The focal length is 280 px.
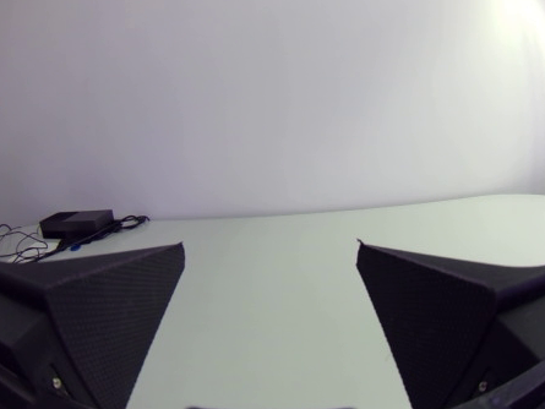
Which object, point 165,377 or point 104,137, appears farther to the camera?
point 104,137

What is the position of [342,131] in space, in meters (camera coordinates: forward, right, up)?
(0.737, 0.195, 0.199)

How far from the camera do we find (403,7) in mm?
620

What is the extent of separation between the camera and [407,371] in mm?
70

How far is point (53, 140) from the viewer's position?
746 millimetres

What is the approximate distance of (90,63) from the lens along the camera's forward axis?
671 mm

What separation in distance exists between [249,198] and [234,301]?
0.424m

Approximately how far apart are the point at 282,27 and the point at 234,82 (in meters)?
0.208

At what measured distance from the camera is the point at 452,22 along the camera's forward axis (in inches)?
24.49

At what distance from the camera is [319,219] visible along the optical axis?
28.71 inches

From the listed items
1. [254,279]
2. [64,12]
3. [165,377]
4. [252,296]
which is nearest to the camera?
[165,377]

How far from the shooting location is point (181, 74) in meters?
0.691

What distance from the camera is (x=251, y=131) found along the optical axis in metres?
0.740

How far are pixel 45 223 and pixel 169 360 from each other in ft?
2.223

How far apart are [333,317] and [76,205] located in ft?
2.993

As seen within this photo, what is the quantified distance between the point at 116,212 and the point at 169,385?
0.719m

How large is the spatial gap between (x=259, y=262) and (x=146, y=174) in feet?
1.572

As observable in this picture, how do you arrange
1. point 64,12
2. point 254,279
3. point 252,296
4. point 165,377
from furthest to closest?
1. point 64,12
2. point 254,279
3. point 252,296
4. point 165,377

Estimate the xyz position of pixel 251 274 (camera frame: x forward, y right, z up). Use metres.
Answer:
(0.483, -0.036, -0.125)

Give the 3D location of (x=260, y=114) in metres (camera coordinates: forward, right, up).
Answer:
(0.727, -0.033, 0.243)

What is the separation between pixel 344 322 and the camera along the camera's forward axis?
0.336 meters

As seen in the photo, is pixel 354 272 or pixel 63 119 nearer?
pixel 354 272

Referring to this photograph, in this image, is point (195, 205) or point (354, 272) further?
point (195, 205)
